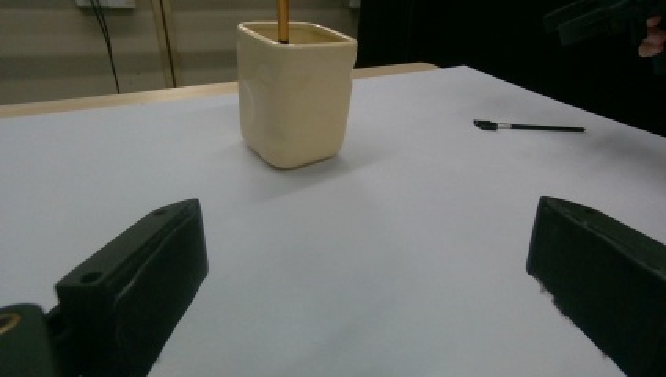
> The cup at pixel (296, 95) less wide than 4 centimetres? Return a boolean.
False
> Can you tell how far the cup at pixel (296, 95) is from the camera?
0.265 metres
